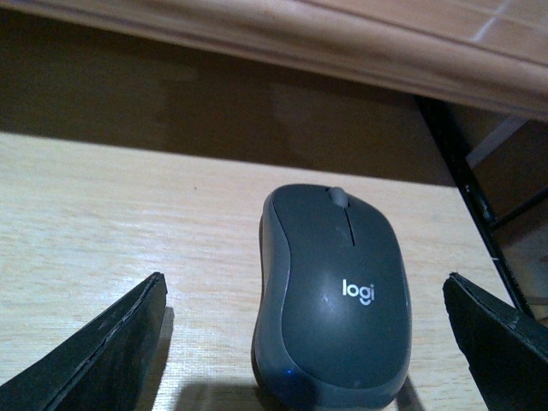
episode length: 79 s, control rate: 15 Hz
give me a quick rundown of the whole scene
A dark computer mouse with a white logi logo sits on a light wooden surface, with two black textured gripper fingers reaching in from the bottom corners. A brown ledge runs across the top, with a shadowed gap beneath it. A black frame or bar is visible on the right.
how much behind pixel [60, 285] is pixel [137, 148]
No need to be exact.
It's 5 cm deeper.
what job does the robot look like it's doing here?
It looks like the gripper is moving in to pick up a computer mouse.
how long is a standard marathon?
A standard marathon is 42.195 km long.
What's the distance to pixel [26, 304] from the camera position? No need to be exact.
Somewhere near 12 cm.
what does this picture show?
A dark logi computer mouse on a pale wooden surface, with black gripper fingers on either side of it.
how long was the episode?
79 s
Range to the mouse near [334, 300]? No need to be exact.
Somewhere near 11 cm.
